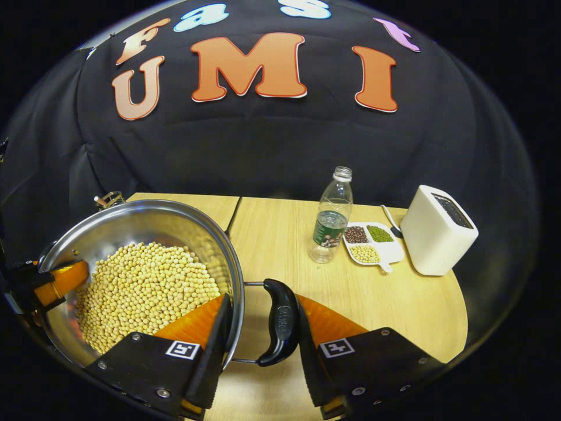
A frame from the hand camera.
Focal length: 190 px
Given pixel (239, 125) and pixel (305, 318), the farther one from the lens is pixel (239, 125).
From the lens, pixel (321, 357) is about 58 mm away.
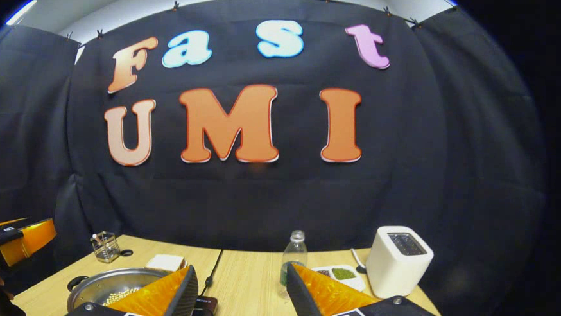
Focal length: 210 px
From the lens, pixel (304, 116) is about 697 mm away.
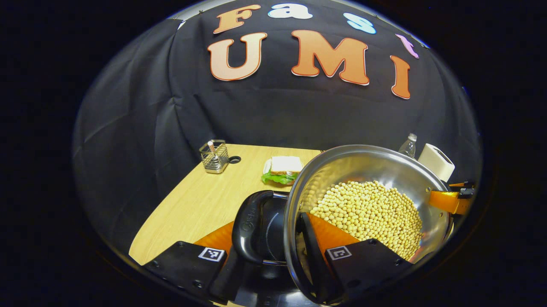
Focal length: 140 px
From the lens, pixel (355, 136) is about 510 mm away.
